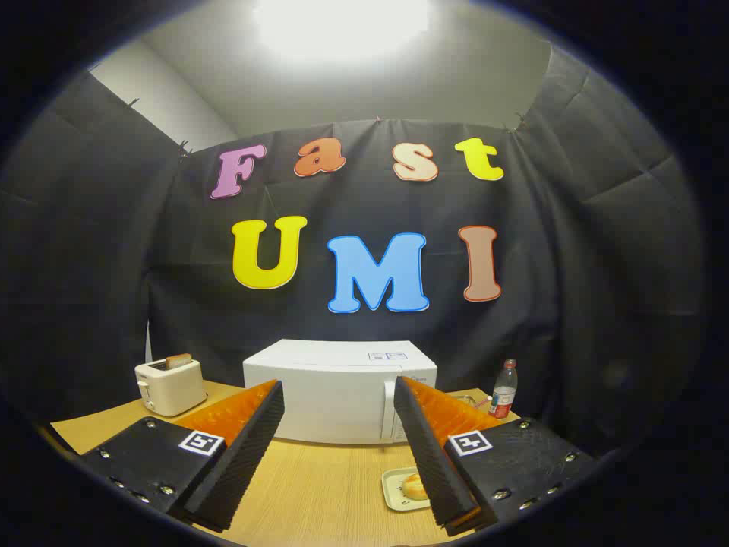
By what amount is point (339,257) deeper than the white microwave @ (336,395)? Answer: Something like 42.9 cm.
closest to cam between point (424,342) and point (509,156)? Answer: Point (424,342) is closer.
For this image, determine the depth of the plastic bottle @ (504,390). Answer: Roughly 47.1 cm from the viewpoint.
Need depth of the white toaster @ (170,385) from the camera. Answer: 44.0 cm.
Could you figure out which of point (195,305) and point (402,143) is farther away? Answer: Point (402,143).
